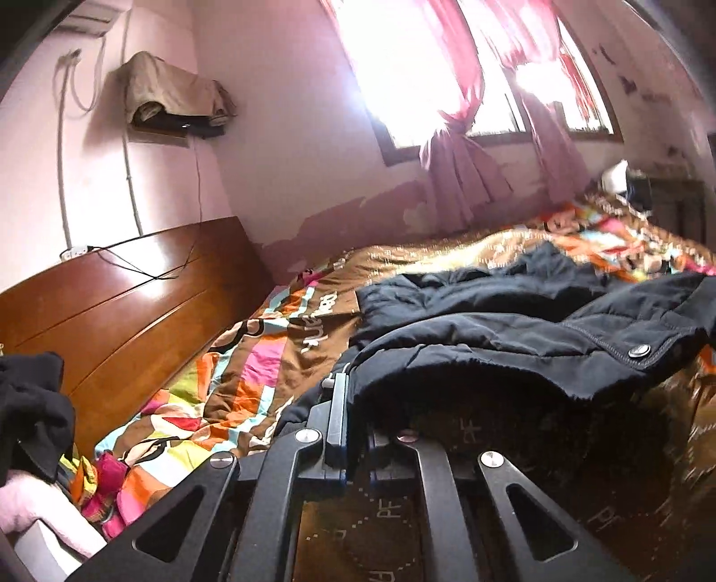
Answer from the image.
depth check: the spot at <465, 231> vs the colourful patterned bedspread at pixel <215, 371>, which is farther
the spot at <465, 231>
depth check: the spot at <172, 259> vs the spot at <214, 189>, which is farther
the spot at <214, 189>
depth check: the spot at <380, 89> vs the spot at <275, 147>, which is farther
the spot at <275, 147>
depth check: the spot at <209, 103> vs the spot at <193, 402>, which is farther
the spot at <209, 103>
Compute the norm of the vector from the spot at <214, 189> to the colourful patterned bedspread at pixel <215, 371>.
112.1 centimeters
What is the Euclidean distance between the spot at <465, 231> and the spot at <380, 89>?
89.0 centimeters
